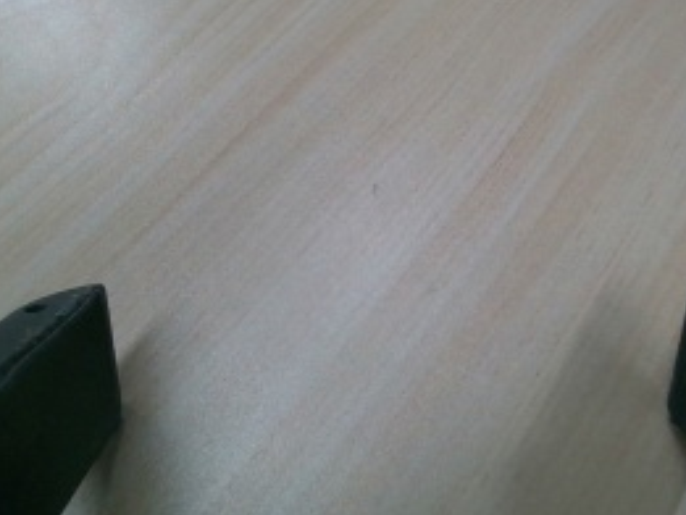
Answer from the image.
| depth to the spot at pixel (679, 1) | 15 cm |
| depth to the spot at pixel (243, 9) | 15 cm |
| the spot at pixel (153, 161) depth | 12 cm |
